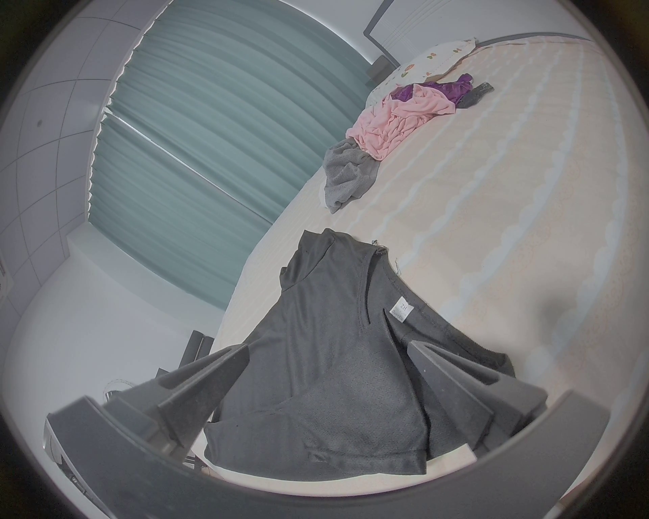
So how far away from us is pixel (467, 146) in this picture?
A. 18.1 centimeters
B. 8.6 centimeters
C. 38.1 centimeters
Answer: A
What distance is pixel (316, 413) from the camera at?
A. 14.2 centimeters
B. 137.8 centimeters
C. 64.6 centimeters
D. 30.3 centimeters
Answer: A
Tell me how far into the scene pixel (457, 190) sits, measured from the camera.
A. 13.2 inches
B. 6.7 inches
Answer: B
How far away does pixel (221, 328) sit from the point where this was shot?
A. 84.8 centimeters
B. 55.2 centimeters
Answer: A
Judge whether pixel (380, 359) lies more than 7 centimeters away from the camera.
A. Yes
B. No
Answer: A
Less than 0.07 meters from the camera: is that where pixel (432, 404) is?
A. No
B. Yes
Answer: A
